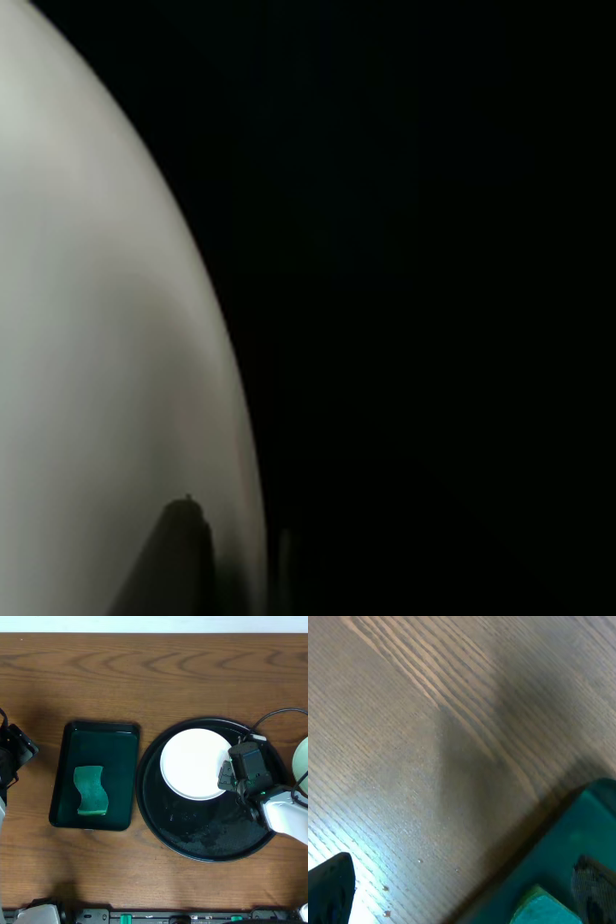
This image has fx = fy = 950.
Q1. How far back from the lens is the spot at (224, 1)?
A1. About 11.2 centimetres

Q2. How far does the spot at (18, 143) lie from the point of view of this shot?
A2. About 11.1 centimetres

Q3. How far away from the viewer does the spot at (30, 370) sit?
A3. About 10.9 centimetres

